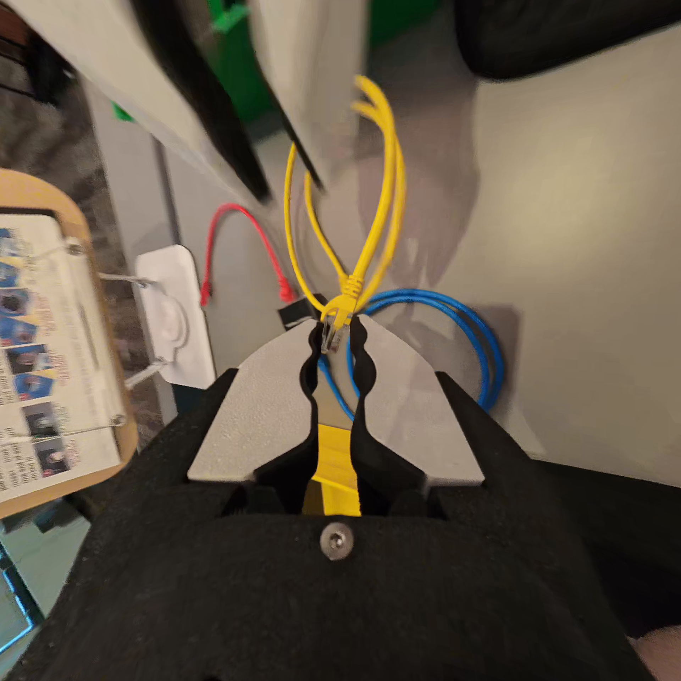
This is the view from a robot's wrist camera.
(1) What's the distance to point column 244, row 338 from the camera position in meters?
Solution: I'd estimate 0.400 m.
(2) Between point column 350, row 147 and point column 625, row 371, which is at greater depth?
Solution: Point column 350, row 147 is farther.
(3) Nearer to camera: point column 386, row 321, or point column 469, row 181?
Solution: Point column 469, row 181 is closer.
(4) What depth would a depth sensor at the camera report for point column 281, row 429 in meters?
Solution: About 0.074 m.
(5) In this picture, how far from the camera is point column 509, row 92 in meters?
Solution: Around 0.201 m.
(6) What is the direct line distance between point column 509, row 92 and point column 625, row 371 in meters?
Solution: The distance is about 0.214 m.
